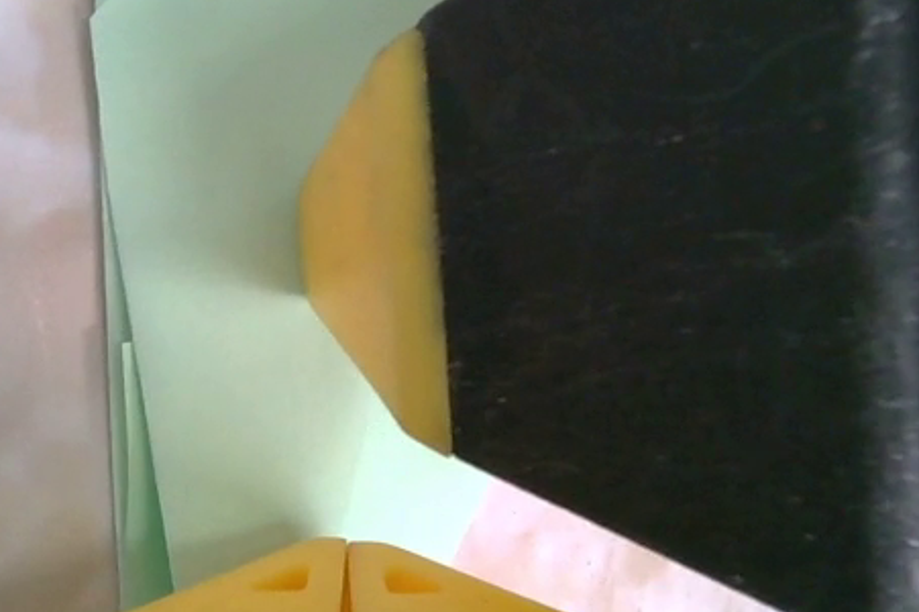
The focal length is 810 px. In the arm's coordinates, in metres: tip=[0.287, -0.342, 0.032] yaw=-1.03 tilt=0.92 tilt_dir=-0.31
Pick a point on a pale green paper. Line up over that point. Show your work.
Pale green paper: pixel (237, 43)
Going straight down, the gripper lands at: (264, 556)
Offset right in the picture ≈ -0.008 m
Offset up in the picture ≈ 0.067 m
Picture right, in the arm's axes = (cos(yaw), sin(yaw)) = (cos(-1.03), sin(-1.03)) = (0.515, -0.857)
Picture up, in the arm's axes = (-sin(yaw), cos(yaw)) = (0.857, 0.515)
Move = offset right * picture right + offset up * picture up = -0.008 * (0.515, -0.857) + 0.067 * (0.857, 0.515) = (0.053, 0.041) m
New position = tip + move = (0.287, -0.342) + (0.053, 0.041) = (0.340, -0.301) m
Length of the move = sqrt(0.053^2 + 0.041^2) = 0.067 m
Lined up to begin with (within 0.02 m)? 0.067 >= 0.02, so no
